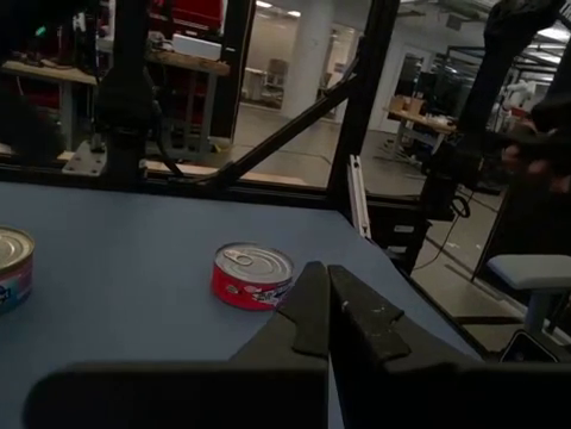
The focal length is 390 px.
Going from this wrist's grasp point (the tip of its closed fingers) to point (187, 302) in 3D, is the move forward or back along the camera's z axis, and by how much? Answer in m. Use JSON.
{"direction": "forward", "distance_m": 0.264}

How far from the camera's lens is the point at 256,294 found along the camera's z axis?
1.222 feet

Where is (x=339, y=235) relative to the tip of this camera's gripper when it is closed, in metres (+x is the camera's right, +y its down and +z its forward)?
(0.072, 0.013, 0.496)

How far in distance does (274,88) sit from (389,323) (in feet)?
16.832

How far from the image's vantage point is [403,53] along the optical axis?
15.735 feet

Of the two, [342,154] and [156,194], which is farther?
[342,154]

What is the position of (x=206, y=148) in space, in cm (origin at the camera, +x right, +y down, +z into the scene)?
(-71.9, -60.1, 354.4)

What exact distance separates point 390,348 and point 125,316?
322mm

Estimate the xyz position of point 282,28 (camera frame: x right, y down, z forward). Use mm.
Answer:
(-35, -2293, 4754)

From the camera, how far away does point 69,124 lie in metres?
2.965

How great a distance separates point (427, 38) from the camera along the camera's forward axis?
4737 millimetres

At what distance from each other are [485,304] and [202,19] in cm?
296.1

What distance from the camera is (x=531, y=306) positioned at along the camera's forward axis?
0.835m

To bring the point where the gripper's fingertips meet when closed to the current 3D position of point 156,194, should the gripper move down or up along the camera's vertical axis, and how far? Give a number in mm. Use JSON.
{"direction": "up", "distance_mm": 50}

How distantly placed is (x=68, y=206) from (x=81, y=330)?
25.5 centimetres

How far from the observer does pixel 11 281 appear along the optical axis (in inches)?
12.01

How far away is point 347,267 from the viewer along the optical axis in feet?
1.668

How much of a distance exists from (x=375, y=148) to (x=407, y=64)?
1.127 metres

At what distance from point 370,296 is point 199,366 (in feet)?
0.180

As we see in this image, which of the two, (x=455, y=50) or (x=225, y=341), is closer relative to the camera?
(x=225, y=341)

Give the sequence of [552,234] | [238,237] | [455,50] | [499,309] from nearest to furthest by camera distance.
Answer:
[238,237]
[552,234]
[499,309]
[455,50]

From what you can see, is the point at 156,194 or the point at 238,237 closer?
the point at 238,237

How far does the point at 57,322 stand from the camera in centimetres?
31.4

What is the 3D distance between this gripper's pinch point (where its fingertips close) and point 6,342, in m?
0.290

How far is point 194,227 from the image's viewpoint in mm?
529

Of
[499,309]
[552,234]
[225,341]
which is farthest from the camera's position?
[499,309]

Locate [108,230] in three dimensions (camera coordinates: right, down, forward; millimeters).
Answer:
(-213, 20, 471)
